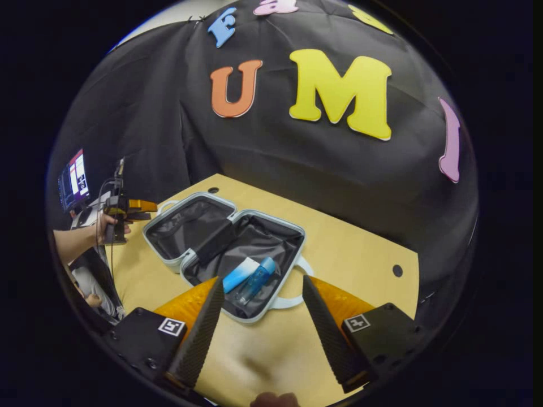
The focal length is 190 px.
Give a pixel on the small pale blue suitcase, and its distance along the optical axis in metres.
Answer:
[295,232], 0.497 metres

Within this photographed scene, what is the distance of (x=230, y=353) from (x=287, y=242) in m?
0.364

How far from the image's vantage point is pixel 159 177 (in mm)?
810

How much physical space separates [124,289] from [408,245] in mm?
1016

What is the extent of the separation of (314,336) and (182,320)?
37.6 centimetres

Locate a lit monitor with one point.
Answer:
(74, 179)

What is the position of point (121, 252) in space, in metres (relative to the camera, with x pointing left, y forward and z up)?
(0.507, 0.456, -0.178)

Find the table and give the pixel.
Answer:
(351, 249)

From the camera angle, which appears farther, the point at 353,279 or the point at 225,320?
the point at 353,279

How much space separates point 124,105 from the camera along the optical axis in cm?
52.4

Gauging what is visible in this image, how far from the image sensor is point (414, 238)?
564 mm

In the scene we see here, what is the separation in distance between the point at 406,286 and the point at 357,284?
181mm

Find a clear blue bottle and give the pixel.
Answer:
(255, 282)

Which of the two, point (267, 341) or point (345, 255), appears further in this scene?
point (345, 255)

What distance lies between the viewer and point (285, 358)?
0.253m

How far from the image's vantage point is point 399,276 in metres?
0.433

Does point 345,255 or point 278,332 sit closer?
point 278,332

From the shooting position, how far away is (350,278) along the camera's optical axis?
0.447 m

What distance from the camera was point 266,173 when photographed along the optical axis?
0.777m

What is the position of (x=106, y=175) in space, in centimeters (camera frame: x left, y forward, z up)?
(92.4, 72.7, 21.6)

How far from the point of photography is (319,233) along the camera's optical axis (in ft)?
2.018
